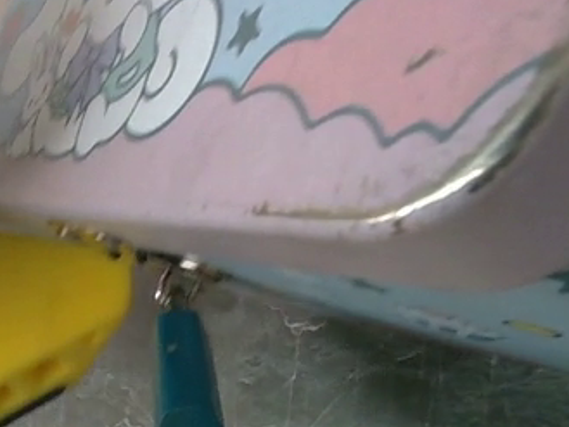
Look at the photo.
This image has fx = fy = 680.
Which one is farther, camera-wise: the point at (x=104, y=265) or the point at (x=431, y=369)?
point at (x=104, y=265)
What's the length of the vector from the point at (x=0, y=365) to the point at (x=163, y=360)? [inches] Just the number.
2.0
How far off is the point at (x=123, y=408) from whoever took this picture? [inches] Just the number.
8.1
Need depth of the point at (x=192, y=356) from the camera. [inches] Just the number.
4.6
